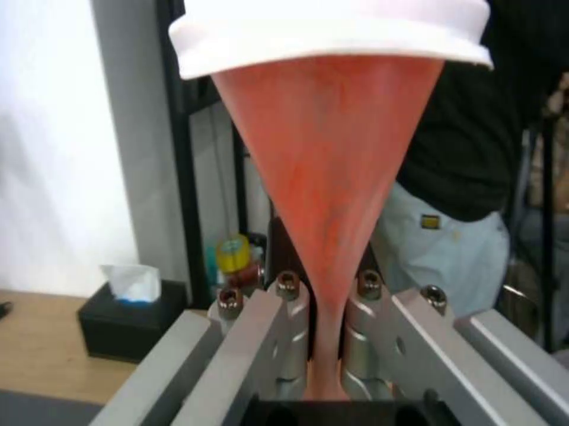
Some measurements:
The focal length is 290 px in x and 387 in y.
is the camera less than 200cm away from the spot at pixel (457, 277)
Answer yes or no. yes
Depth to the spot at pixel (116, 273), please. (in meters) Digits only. 0.619
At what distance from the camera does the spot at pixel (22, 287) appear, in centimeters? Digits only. 81.6
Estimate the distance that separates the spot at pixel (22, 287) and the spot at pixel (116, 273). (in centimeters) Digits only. 43.6
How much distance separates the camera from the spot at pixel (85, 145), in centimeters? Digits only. 65.9
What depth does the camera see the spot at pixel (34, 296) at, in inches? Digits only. 31.7
